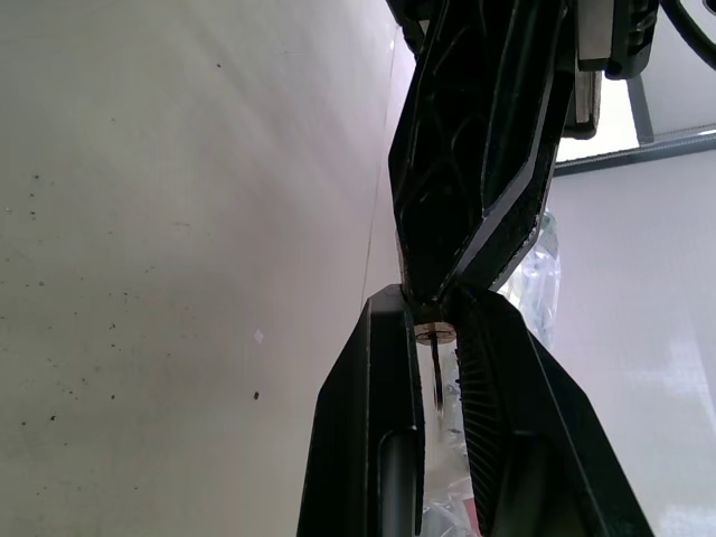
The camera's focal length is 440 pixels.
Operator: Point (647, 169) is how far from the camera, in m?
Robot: From the lens, point (647, 169) is about 0.889 m away.
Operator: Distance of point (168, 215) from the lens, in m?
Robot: Point (168, 215) sits 0.165 m from the camera.
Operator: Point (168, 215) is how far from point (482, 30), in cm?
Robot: Point (168, 215) lies at a distance from point (482, 30) of about 12.7 cm.
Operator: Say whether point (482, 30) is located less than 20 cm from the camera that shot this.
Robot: yes
